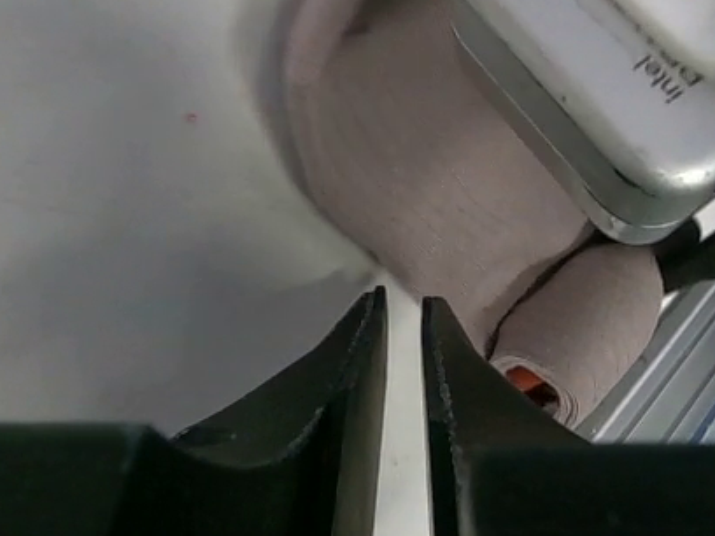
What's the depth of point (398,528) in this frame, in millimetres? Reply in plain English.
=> The camera sees point (398,528) at a depth of 196 millimetres.
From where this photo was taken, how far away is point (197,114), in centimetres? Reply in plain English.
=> In this image, the depth of point (197,114) is roughly 13.5 centimetres.
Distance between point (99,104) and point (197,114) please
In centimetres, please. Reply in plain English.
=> The distance from point (99,104) to point (197,114) is 1.8 centimetres.
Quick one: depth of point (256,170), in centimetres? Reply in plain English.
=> Along the camera's viewing axis, point (256,170) is 14.5 centimetres out.
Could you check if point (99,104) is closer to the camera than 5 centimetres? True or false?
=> false
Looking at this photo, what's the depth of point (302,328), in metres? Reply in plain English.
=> The camera is separated from point (302,328) by 0.161 metres.
